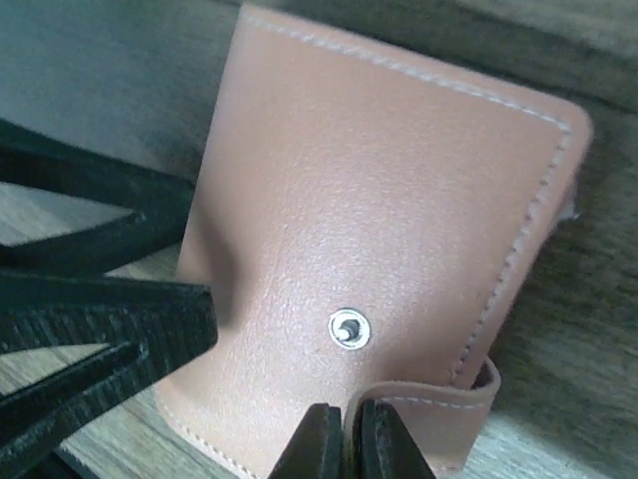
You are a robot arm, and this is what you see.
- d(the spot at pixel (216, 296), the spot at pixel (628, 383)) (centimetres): 9
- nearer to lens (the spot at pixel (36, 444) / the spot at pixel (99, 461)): spot at pixel (36, 444)
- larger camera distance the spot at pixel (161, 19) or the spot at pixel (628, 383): spot at pixel (161, 19)
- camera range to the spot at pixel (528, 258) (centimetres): 8
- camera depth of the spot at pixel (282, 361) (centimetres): 11
